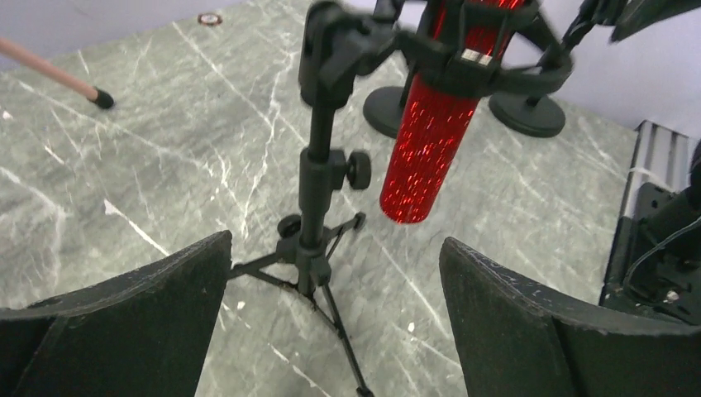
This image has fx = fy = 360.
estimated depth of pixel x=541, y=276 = 35.2 cm
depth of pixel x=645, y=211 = 42.1 cm
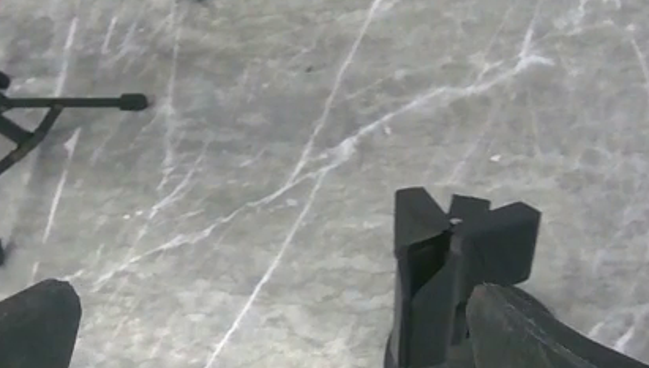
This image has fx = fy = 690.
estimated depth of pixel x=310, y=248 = 47.1 cm
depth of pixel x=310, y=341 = 44.7 cm
